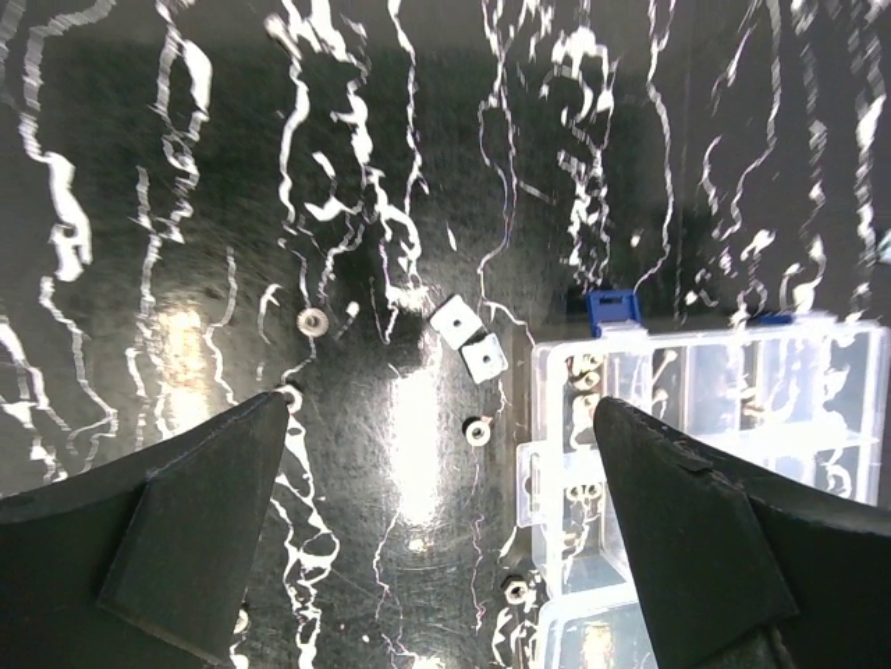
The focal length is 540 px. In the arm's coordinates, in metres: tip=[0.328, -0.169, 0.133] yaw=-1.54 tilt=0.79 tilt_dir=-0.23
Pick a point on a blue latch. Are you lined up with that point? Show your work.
Blue latch: at (607, 305)
Going straight down, the gripper lands at: (379, 350)
Gap right in the image ≈ 0.113 m
Gap up in the image ≈ 0.024 m
Image right, in the arm's axes = (cos(yaw), sin(yaw)) = (cos(-1.54), sin(-1.54)) = (0.031, -1.000)
Image up, in the arm's axes = (-sin(yaw), cos(yaw)) = (1.000, 0.031)
Move = gap right × image right + gap up × image up = 0.113 × (0.031, -1.000) + 0.024 × (1.000, 0.031) = (0.028, -0.112) m
Goal = tip + move = (0.328, -0.169) + (0.028, -0.112) = (0.356, -0.281) m
Length of the move = √(0.028² + (-0.112)²) = 0.115 m
Lined up (within 0.02 m)? 0.115 ≥ 0.02, so no
